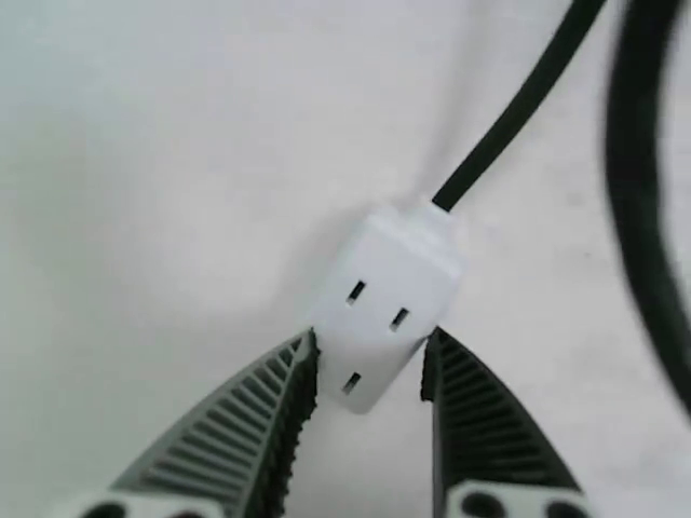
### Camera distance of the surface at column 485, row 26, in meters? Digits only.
0.113

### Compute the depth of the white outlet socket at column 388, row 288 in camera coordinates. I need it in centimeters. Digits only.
12.3

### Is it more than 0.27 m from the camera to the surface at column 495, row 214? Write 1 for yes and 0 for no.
0

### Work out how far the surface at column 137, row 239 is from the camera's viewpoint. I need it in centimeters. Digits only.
14.3

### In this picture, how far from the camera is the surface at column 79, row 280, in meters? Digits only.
0.150

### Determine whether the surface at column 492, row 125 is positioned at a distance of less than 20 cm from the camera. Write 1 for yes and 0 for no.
1

